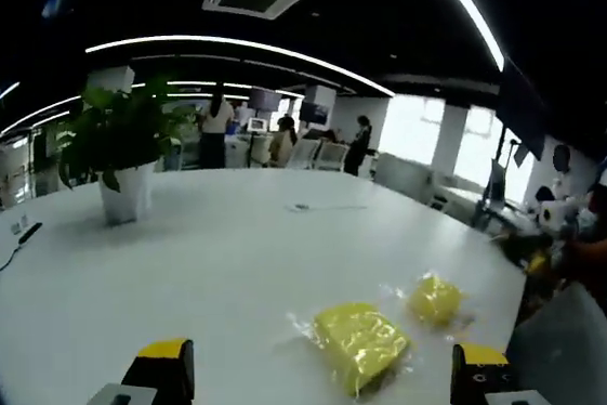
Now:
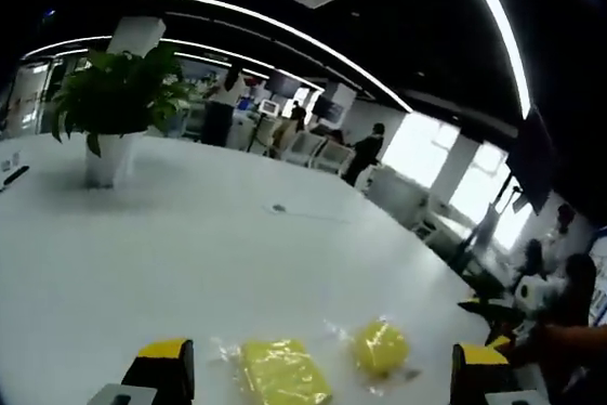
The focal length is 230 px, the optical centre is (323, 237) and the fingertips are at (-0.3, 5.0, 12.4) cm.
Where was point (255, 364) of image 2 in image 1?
[334, 329]
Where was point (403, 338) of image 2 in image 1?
[454, 288]
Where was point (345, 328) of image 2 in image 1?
[400, 288]
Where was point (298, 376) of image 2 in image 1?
[376, 332]
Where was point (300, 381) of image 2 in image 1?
[379, 337]
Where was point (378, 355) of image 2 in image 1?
[437, 305]
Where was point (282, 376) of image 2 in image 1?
[362, 335]
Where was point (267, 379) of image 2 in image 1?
[349, 340]
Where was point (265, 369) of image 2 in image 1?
[345, 332]
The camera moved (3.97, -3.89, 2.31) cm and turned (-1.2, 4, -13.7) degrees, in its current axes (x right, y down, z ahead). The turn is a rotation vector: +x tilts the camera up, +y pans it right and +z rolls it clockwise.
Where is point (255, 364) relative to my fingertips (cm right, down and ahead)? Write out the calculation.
Same point in image 1: (334, 329)
Lens distortion: too large to triangulate
Depth ~ 18.8 cm
Right of the camera ~ -6.4 cm
Down from the camera ~ 12.1 cm
From the fingertips = (right, down, depth) - fingertips = (-6.4, 12.1, 18.8) - (-0.3, 5.0, 12.4) = (-6.1, 7.1, 6.4) cm
Would the fingertips close on that exact spot? no
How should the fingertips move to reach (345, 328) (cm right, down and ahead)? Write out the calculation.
Same point in image 1: (400, 288)
Lens distortion: small
With the camera's turn undone = (400, 288) rotated by (1.2, -4, 13.7) degrees = (369, 297)
Shift in y = 297 - 328 = -31 px
Pixels from centre = 297 - 237 = 60 px
Depth = (focal length * move down - pixels from centre * move ahead) / shift = (230 * (-3.89) - 60 * 2.31) / (-31) = (-894.7 - 138.6) / (-31) = -1033.3 / (-31) = 33.3 cm
Right of the camera ~ 3.4 cm
Down from the camera ~ 14.0 cm
From the fingertips = (right, down, depth) - fingertips = (3.4, 14.0, 33.3) - (-0.3, 5.0, 12.4) = (3.7, 9.0, 20.9) cm
Would the fingertips close on that exact spot? no
